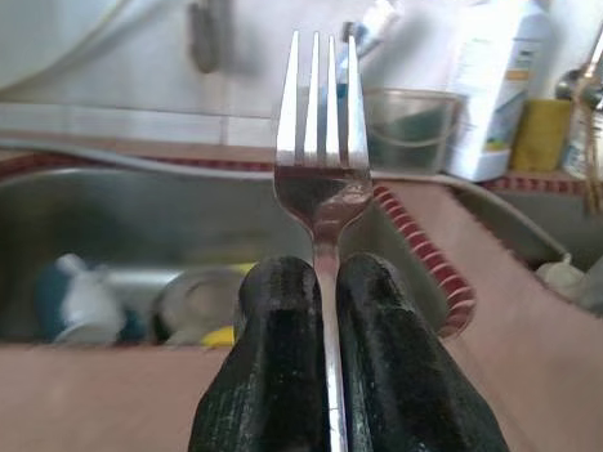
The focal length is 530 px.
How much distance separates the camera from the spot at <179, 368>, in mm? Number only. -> 266
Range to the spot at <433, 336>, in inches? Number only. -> 2.9
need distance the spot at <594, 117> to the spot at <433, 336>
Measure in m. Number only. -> 0.677
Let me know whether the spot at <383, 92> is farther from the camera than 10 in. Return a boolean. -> true
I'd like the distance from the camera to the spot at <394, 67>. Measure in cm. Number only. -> 63.1
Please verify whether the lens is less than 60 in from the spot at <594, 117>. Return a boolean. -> true
